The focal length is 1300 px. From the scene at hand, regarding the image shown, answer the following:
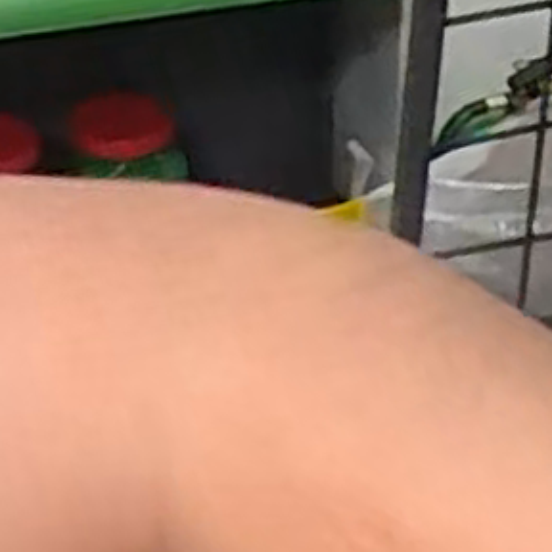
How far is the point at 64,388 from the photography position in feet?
0.665

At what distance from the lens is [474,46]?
450 mm

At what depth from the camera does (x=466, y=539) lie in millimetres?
189

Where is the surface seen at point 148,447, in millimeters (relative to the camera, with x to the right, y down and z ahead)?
(-20, 27, 203)

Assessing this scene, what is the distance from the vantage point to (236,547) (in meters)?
0.201

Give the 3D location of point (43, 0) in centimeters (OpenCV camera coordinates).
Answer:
(-17.1, -20.2, 94.1)

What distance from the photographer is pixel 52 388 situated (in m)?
0.202

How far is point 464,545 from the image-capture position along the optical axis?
189 millimetres

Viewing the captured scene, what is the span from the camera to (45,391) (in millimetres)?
202

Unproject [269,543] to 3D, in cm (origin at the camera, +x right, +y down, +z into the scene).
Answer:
(-0.1, 4.0, 19.8)

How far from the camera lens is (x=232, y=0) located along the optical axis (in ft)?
3.194

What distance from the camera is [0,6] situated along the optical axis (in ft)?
3.051
